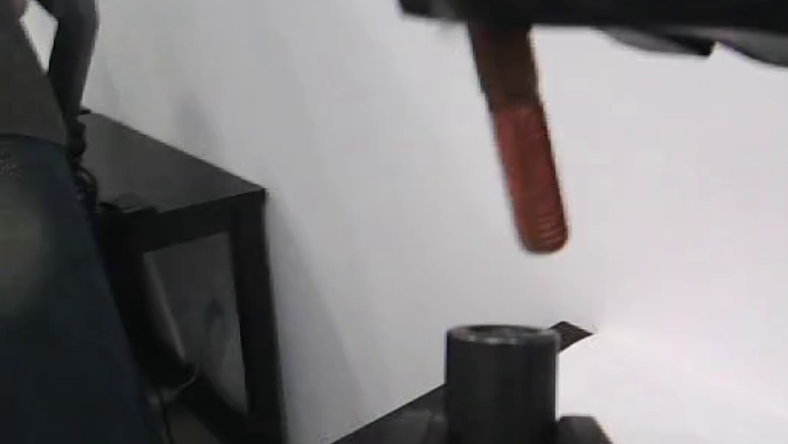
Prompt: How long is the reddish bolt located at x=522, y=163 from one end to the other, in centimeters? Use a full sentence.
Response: Taking its longest dimension, the reddish bolt located at x=522, y=163 measures about 3.6 cm.

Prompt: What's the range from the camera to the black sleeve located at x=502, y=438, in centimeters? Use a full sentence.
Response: The z-distance from the camera to the black sleeve located at x=502, y=438 is 10.8 cm.

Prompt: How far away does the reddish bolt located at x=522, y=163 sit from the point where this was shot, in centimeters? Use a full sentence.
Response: In camera coordinates, the reddish bolt located at x=522, y=163 has a depth of 11.9 cm.

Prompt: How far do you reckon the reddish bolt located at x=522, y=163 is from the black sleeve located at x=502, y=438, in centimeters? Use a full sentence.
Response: The distance separating the reddish bolt located at x=522, y=163 and the black sleeve located at x=502, y=438 is roughly 4.3 cm.

